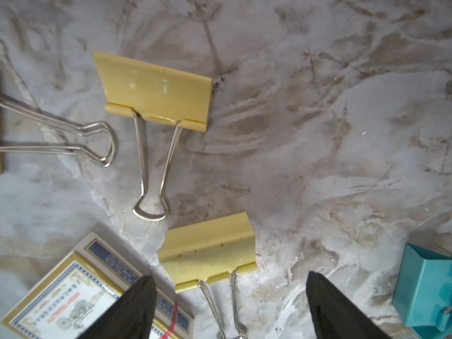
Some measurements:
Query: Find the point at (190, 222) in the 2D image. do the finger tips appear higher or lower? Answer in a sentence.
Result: In the 2D image, the finger tips appear lower than the point at (190, 222).
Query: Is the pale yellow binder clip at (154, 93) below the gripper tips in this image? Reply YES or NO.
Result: NO.
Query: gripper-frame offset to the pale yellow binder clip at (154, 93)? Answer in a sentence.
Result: The fingertips will meet the pale yellow binder clip at (154, 93) after a gripper-frame move of 3.7 cm to the left, 8.0 cm up and 3.7 cm forward.
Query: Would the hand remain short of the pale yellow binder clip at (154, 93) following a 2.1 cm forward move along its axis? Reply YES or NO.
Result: YES.
